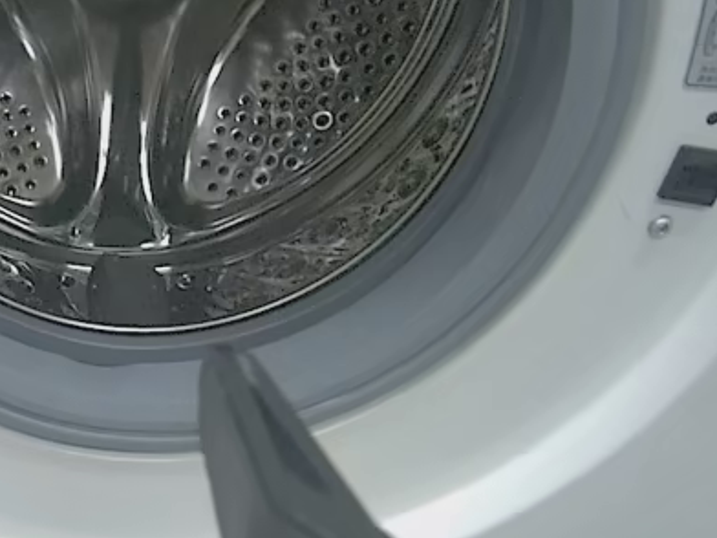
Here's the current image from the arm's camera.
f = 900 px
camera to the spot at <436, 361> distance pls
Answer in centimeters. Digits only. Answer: 41.8
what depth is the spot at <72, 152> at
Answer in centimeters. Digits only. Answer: 64.3
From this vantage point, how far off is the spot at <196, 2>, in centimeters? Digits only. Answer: 61.4
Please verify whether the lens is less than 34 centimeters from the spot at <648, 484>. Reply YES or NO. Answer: NO
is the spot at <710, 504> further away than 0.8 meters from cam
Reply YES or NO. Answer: NO
